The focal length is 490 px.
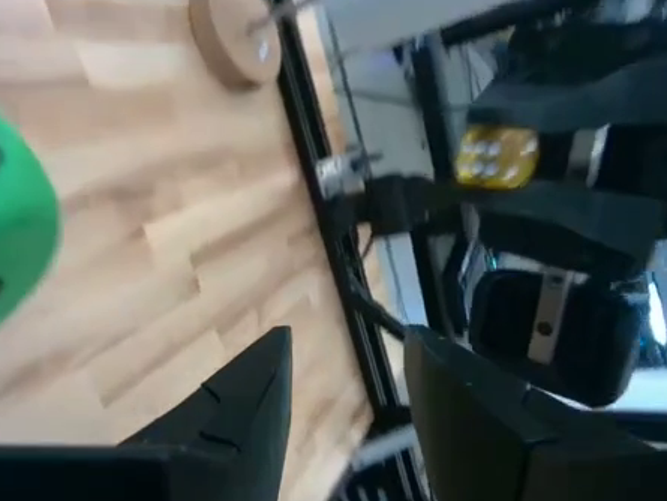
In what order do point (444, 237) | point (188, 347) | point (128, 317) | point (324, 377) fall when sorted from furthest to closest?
point (444, 237) > point (324, 377) > point (188, 347) > point (128, 317)

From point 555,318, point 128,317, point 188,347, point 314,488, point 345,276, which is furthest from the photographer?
point 345,276

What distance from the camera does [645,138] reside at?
167 mm

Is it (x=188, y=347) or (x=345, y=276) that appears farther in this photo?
(x=345, y=276)

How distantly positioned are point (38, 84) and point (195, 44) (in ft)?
0.733

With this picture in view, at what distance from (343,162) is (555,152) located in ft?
2.168

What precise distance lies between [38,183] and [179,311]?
35.3 centimetres

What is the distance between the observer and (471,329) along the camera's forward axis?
8.65 inches

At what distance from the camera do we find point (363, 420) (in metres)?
0.816

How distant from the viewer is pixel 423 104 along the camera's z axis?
103.8 cm

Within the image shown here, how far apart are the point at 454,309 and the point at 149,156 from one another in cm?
79.4

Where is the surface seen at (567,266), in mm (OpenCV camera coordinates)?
(82, 6, 174)

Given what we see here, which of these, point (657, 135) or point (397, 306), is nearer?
point (657, 135)

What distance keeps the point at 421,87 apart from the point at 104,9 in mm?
709

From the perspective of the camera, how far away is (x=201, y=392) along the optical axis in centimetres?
7.2

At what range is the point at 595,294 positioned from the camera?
7.42 inches

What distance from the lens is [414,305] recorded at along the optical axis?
1141 mm

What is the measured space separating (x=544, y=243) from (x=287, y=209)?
1.782 ft

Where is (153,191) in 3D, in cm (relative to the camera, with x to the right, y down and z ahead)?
(-18.4, -6.0, 48.8)

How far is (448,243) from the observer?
1.146 metres

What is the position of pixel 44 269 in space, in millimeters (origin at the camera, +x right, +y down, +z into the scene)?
(-113, 7, 183)

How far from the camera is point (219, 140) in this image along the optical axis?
58.7 cm

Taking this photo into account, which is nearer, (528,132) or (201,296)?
(528,132)
